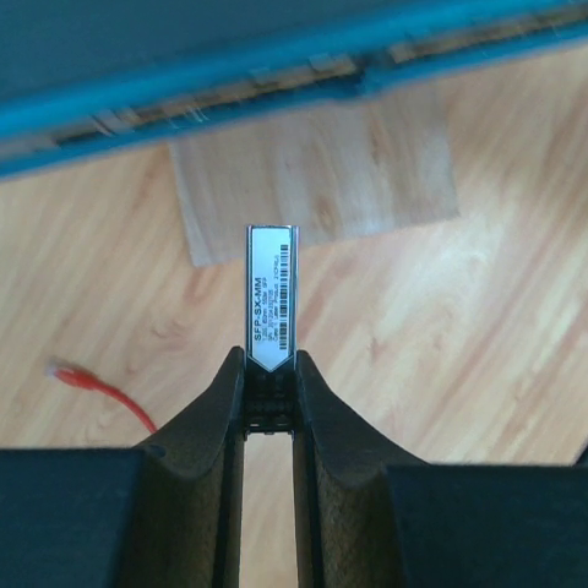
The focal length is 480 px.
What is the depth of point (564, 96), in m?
0.392
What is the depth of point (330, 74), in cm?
11.4
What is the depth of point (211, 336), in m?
0.409
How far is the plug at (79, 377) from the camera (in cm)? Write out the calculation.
Physical size ≈ 5.0 cm
Edges: (47, 363), (98, 386)
Size in pixels = √((98 − 47)² + (386 − 363)²) = 56 px
Depth = focal length × physical size / size in pixels = 480 × 5.0 / 56 = 42.9 cm
